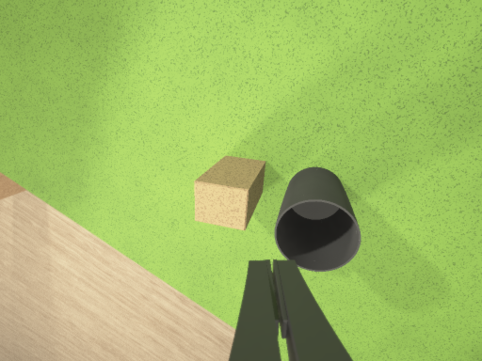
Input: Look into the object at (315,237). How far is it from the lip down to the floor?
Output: 61 mm
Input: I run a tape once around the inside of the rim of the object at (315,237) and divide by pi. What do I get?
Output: 45 mm
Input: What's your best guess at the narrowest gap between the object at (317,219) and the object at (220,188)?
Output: 18 mm
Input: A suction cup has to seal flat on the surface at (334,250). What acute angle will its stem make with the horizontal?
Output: 1°
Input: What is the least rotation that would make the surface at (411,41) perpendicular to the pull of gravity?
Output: 0°
